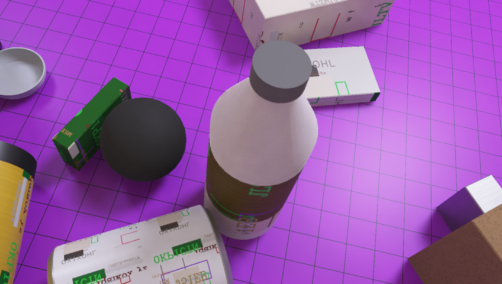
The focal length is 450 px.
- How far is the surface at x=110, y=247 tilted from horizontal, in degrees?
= 27
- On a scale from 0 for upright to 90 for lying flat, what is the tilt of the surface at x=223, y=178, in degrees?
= 0
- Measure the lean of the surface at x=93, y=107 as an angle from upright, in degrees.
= 90
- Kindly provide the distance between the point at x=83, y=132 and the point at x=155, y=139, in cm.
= 6.5
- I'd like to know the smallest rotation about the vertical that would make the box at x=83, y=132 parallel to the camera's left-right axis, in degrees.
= 59
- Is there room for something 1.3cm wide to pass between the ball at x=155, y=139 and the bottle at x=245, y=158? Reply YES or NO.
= YES
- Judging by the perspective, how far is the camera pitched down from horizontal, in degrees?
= 61
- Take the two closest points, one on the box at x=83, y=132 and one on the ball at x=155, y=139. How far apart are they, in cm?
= 0.5
